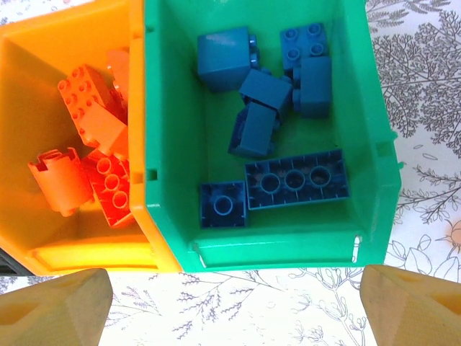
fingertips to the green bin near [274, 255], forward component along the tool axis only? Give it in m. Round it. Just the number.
0.06
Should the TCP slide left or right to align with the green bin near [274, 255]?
right
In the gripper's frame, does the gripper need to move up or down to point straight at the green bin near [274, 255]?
down
